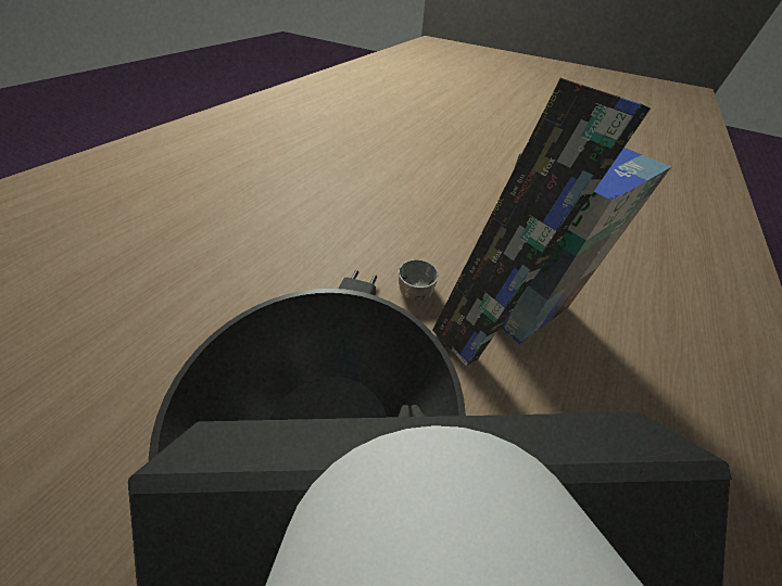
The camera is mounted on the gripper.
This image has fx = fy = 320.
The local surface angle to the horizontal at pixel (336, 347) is 48 degrees.
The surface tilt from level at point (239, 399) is 50 degrees.
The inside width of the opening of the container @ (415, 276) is 4 centimeters.
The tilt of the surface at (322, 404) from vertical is 90 degrees.
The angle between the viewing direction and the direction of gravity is 42 degrees.
